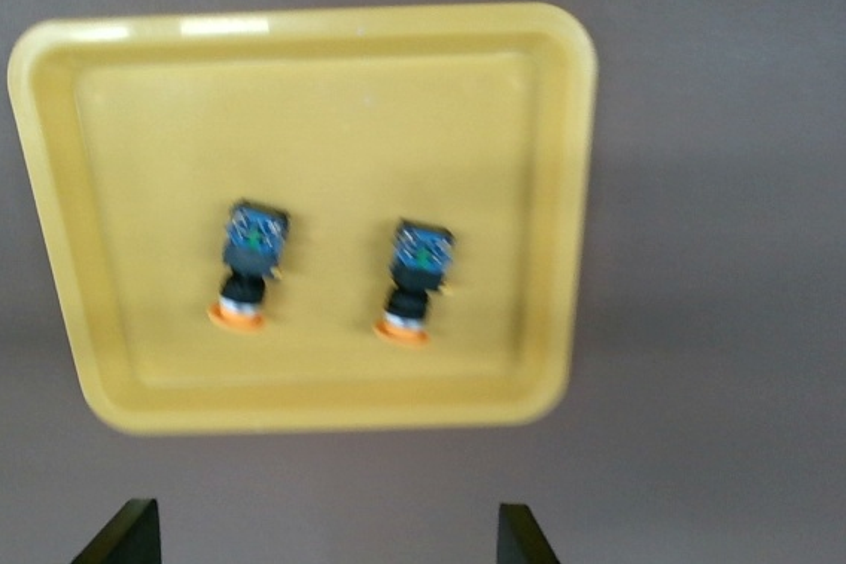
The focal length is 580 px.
Query: will need to grip the yellow tray, how wide is it
Measure in millimeters.
Result: 335mm
Query: Distance of the yellow tray from the lens, in millimeters?
Result: 359mm
